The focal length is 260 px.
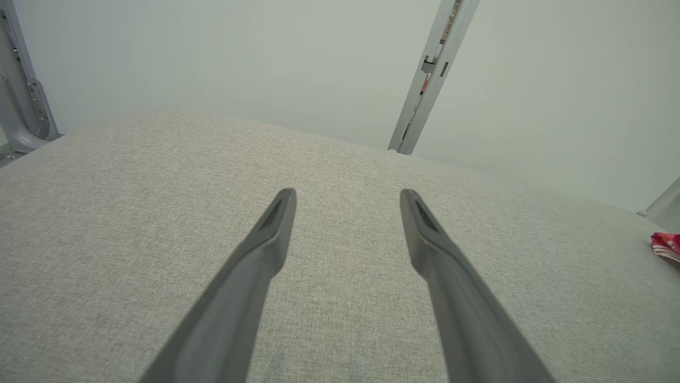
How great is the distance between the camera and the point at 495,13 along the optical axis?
0.568m

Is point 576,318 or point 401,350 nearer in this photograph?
point 401,350

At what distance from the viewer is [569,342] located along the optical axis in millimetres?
207

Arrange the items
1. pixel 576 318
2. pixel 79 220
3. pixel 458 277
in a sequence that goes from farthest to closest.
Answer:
pixel 576 318 → pixel 79 220 → pixel 458 277

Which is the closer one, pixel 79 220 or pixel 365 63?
pixel 79 220

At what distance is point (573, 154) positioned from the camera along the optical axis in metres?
0.758

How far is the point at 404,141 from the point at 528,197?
38.7 cm

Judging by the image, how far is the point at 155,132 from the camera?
0.330m

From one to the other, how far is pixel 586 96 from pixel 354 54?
633 millimetres

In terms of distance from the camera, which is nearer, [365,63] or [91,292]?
[91,292]

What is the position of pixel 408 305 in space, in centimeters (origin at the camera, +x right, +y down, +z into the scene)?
(5.4, 9.5, 20.3)

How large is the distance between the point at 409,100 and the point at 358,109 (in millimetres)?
134

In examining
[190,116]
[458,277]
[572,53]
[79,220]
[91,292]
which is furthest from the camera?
[572,53]

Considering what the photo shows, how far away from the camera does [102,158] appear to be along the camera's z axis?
0.266 m

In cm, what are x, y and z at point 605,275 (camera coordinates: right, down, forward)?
(30.8, 10.6, 28.5)

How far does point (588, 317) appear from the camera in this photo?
9.06 inches

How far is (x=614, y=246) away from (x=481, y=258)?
26.0cm

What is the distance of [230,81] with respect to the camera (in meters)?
0.648

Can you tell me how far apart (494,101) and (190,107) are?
0.806 m

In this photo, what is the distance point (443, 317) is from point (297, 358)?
131 millimetres

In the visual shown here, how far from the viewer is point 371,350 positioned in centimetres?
17.3

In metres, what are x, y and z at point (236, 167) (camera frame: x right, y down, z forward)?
(-0.119, -0.019, 0.295)

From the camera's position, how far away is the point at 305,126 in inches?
28.12
